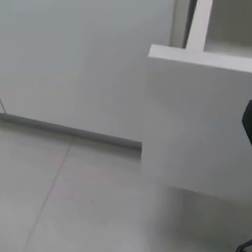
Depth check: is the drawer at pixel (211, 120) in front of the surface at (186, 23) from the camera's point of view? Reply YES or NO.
YES
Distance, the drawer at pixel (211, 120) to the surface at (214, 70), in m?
roughly 0.064 meters
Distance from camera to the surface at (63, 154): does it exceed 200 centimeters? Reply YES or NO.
NO
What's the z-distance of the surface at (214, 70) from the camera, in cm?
Looks like 29.3 centimeters.
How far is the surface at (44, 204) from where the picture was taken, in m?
I'd say 0.764 meters.
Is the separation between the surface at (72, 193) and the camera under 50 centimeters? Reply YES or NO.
NO
